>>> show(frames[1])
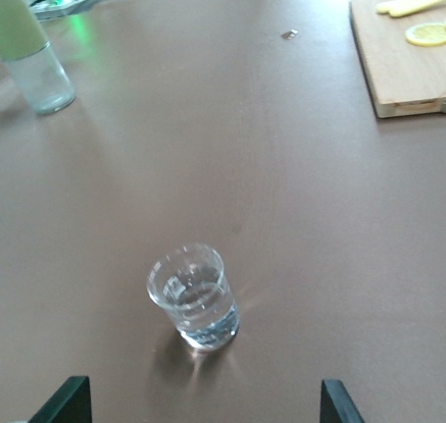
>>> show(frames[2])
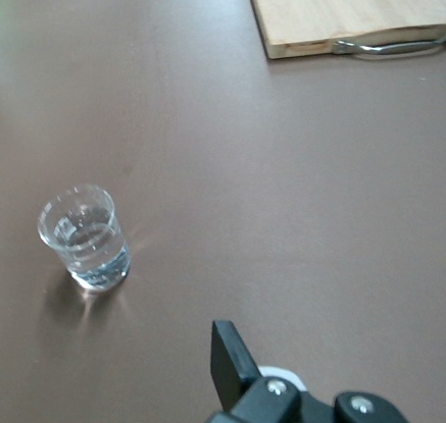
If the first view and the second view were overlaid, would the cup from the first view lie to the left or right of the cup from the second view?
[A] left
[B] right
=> B
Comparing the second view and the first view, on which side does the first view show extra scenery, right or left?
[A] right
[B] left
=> B
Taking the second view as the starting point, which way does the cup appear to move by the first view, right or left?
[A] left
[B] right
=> B
